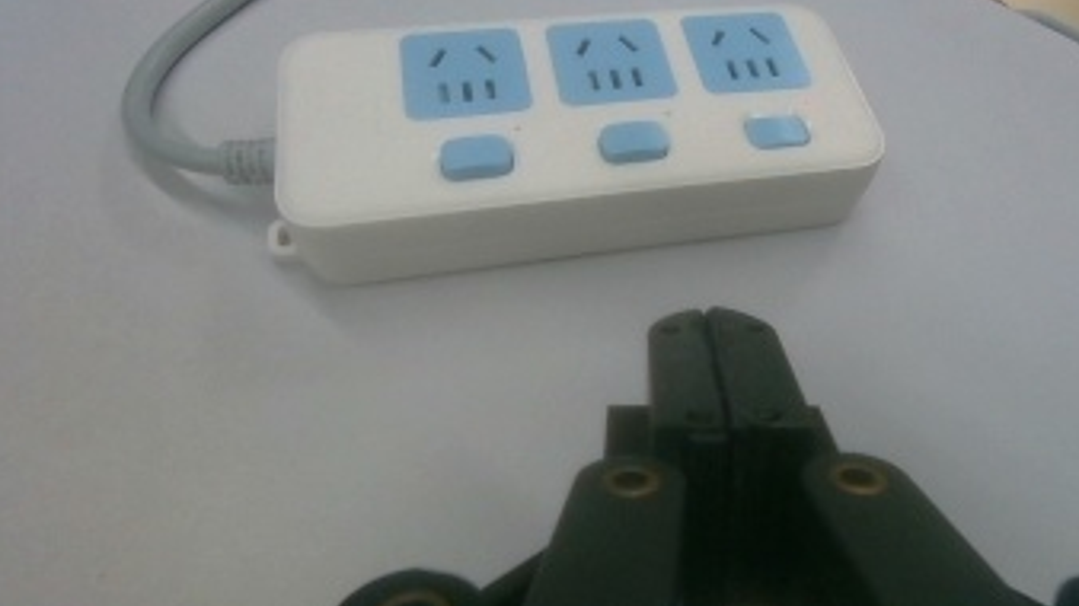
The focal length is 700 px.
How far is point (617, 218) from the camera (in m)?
0.19
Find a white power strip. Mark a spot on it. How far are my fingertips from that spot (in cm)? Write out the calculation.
Where the fingertips would meet: at (698, 362), depth ≈ 11.2 cm
White power strip: at (585, 132), depth ≈ 19.1 cm
Ahead = object depth − fingertip depth = 19.1 − 11.2 = 7.9 cm
Right of the fingertips ≈ -2.5 cm
Down from the fingertips ≈ -5.9 cm
Distance = √(ahead² + right² + down²) = √(7.9² + (-2.5)² + (-5.9)²) = 10.2 cm
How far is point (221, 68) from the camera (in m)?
0.23
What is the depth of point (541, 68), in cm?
20.1
